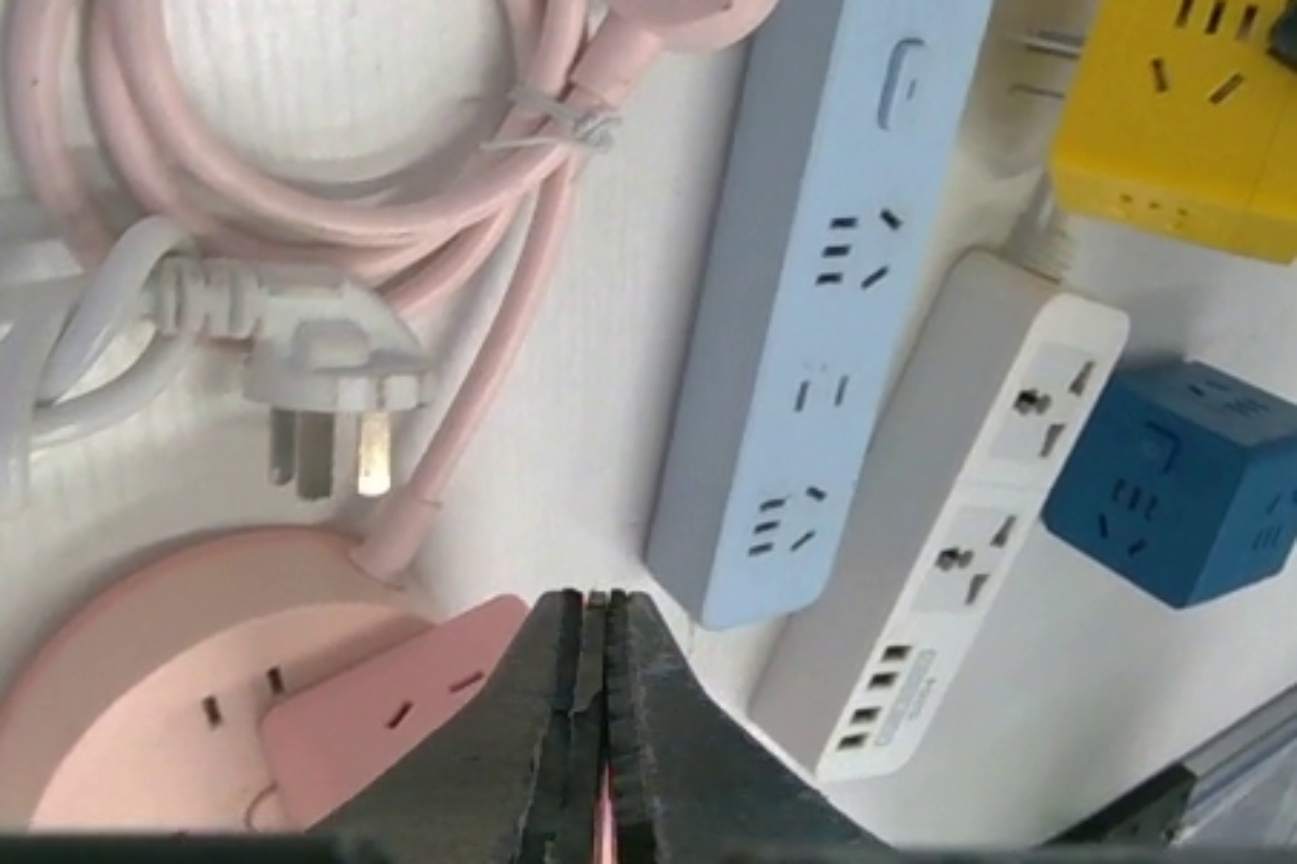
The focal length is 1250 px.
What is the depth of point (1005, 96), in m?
0.319
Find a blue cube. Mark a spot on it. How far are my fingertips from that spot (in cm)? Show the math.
Where the fingertips would meet: at (608, 623), depth ≈ 14.9 cm
Blue cube: at (1198, 466), depth ≈ 38.1 cm
Forward = object depth - fingertip depth = 38.1 - 14.9 = 23.2 cm
Right of the fingertips ≈ 17.9 cm
Down from the fingertips ≈ -1.9 cm
Total distance = √(forward² + right² + down²) = √(23.2² + 17.9² + (-1.9)²) = 29.4 cm
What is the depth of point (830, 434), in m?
0.298
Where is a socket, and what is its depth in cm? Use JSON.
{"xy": [859, 67], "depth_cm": 24.8}
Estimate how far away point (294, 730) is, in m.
0.234
